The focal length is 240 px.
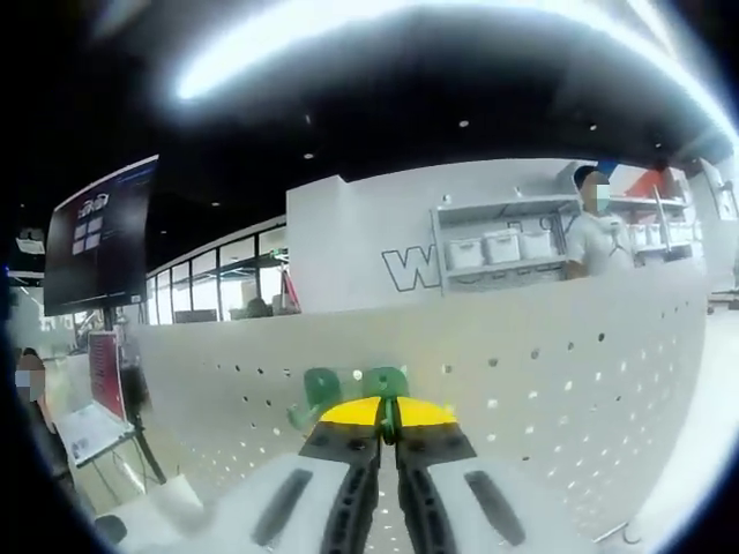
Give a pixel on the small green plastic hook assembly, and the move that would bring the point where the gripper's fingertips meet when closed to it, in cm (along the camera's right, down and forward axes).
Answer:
(383, 382), offset (-1.2, -0.2, -0.3)

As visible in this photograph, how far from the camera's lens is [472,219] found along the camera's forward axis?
2.330 meters

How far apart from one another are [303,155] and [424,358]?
9.049 feet

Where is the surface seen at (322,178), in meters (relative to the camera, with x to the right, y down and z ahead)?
(-0.772, -1.311, 2.768)

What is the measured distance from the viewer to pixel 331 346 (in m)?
0.139

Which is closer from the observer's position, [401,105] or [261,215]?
[401,105]

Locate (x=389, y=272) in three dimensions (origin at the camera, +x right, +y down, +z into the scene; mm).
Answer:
(54, -119, 2703)

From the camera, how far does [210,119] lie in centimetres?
136.5

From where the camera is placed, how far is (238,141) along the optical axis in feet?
5.878

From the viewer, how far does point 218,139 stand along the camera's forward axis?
5.417ft

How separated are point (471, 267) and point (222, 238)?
168.21 inches

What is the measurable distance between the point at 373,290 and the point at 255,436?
8.452 feet

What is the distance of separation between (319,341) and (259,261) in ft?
13.451

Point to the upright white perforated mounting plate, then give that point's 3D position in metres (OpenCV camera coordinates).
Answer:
(554, 381), at (0.101, 0.058, 0.111)

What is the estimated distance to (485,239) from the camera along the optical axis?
1.905 meters

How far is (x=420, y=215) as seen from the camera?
2640 millimetres

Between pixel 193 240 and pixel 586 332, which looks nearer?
pixel 586 332

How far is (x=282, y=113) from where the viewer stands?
1.637m

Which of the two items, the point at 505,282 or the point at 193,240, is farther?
the point at 193,240
